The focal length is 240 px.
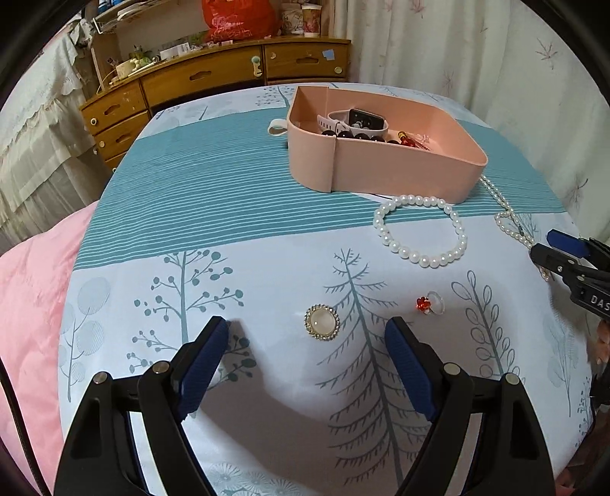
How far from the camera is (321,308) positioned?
0.416 feet

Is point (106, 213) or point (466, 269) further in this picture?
point (106, 213)

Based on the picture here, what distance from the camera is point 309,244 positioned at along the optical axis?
0.490ft

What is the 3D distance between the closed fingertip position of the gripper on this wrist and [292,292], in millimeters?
17

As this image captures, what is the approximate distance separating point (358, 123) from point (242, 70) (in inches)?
30.35

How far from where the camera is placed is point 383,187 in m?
0.169

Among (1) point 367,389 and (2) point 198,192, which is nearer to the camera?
(1) point 367,389

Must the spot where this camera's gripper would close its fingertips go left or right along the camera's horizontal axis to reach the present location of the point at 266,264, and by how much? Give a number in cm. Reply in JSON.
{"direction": "left", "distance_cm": 2.2}

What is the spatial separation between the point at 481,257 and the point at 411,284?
0.074m

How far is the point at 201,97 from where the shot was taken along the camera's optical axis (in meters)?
0.705

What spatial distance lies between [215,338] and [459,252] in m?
0.163

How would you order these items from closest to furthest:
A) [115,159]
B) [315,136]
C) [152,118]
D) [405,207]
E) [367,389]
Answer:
1. [367,389]
2. [315,136]
3. [405,207]
4. [152,118]
5. [115,159]

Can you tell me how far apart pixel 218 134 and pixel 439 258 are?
0.855 feet

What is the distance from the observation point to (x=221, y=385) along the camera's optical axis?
103mm

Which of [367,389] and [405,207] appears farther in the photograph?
[405,207]

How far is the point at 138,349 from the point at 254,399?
7.9cm

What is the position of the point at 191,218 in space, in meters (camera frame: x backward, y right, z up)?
(-0.164, -0.085, 0.031)

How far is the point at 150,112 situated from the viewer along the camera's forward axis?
67.4 cm

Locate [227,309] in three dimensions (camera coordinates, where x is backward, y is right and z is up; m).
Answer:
(-0.126, -0.043, -0.029)

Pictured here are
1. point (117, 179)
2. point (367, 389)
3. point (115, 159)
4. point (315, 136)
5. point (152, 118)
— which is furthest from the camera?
point (115, 159)

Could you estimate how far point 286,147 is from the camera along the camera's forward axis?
0.213 metres

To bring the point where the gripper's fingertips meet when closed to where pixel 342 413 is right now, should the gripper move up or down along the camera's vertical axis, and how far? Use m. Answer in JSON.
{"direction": "down", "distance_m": 0.041}

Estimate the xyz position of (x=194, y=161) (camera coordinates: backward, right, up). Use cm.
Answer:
(-20.7, -11.2, 10.0)

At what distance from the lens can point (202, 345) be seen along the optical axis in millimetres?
86

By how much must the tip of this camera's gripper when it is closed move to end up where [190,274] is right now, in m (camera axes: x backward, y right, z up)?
(-0.008, -0.072, 0.025)

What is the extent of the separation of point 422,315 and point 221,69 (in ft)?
3.213

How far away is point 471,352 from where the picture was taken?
0.351 feet
